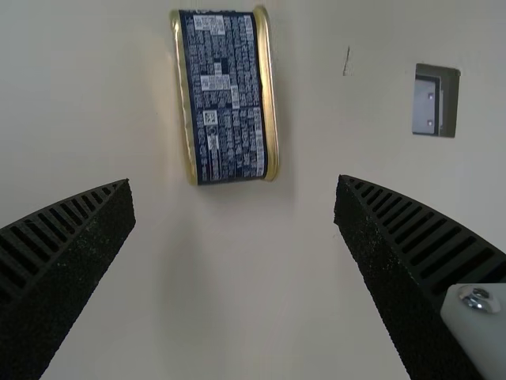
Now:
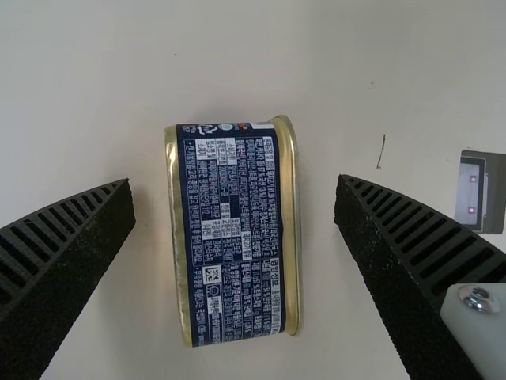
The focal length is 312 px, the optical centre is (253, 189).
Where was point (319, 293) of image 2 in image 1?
[300, 181]
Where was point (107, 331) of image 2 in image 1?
hidden
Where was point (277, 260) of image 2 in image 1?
[258, 109]
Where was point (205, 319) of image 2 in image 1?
[206, 153]
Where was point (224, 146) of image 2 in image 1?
[215, 21]
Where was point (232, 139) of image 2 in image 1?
[221, 16]
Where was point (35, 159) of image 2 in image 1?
[66, 58]
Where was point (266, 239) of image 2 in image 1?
[249, 92]
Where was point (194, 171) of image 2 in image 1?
[193, 38]
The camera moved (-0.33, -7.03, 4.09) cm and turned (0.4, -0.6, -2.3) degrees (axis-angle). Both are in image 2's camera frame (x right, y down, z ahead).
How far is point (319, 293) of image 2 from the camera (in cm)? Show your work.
Same point in image 1: (300, 181)
Lens distortion: small
With the camera's turn undone = (300, 181) rotated by (-0.4, 0.6, 2.3) degrees = (304, 185)
Disparity in y = 185 − 293 = -108 px
Pixels from centre = 185 − 189 = -4 px
Depth = (focal length × move down − pixels from centre × move ahead) / disparity = (312 × (-7.03) − (-4) × 4.09) / (-108) = (-2193.36 − (-16.36)) / (-108) = -2177 / (-108) = 20.2 cm
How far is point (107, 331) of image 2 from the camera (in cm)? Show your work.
Same point in image 1: hidden, so can't triangulate
Estimated depth ≈ 16.9 cm
